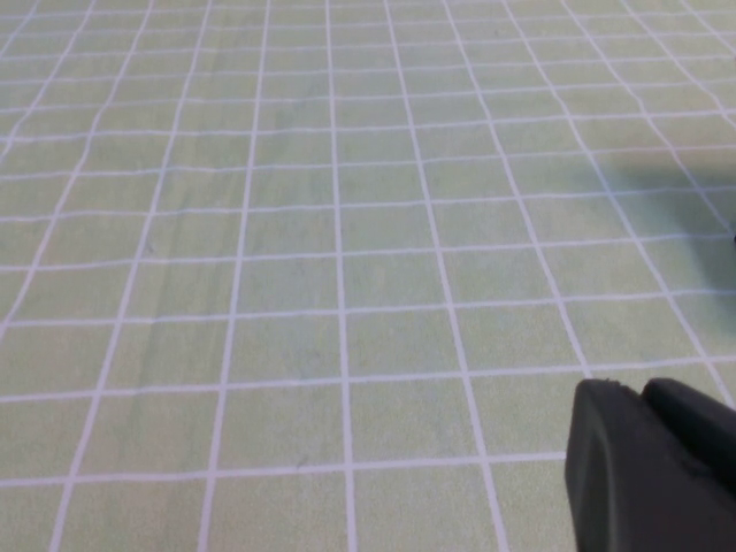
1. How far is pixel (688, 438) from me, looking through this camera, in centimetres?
9.1 centimetres.
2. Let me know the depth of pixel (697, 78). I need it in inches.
17.9 inches.
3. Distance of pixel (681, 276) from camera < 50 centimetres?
Yes.
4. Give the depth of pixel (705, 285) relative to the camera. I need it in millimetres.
316 millimetres.
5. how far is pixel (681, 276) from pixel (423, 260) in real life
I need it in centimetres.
11.7 centimetres.
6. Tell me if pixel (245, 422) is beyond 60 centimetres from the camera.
No.
